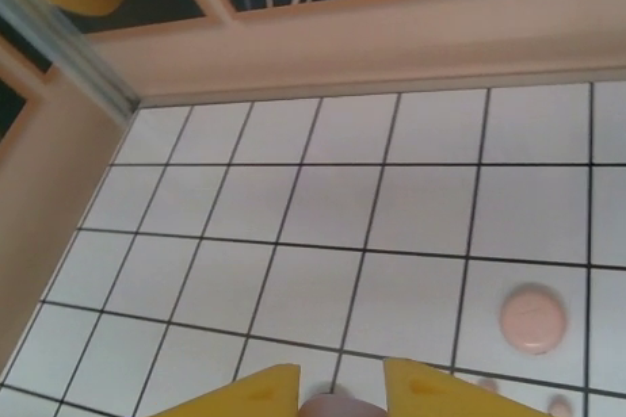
**How broad is the round pink case? Report lengths in inches.**
The physical width of the round pink case comes out to 2.1 inches.

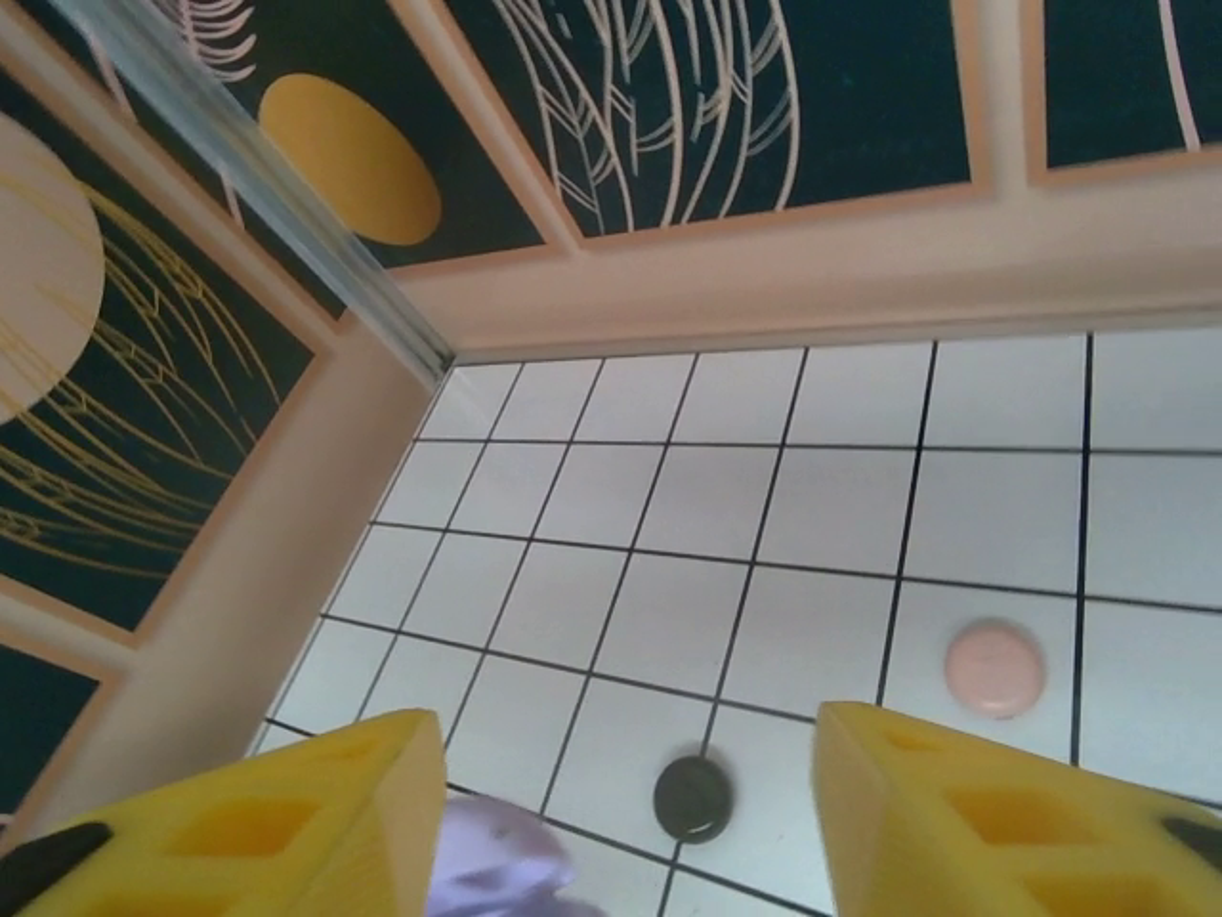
**How broad is the round black case located at column 692, row 797? Report lengths in inches.**
The physical width of the round black case located at column 692, row 797 comes out to 1.8 inches.

